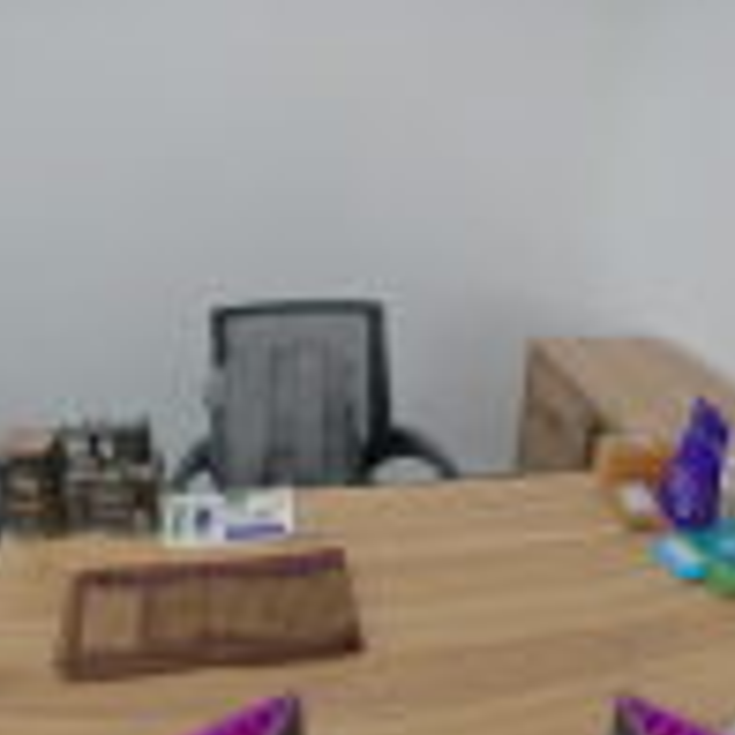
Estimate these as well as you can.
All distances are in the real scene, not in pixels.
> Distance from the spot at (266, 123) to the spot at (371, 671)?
about 1.63m
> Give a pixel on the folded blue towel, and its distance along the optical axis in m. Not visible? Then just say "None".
None
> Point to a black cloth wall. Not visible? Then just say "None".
None
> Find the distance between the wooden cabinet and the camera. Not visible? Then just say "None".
about 1.43m
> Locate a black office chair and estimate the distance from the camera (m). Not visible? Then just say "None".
(311, 386), 1.41m
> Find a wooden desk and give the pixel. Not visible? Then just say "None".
(453, 671)
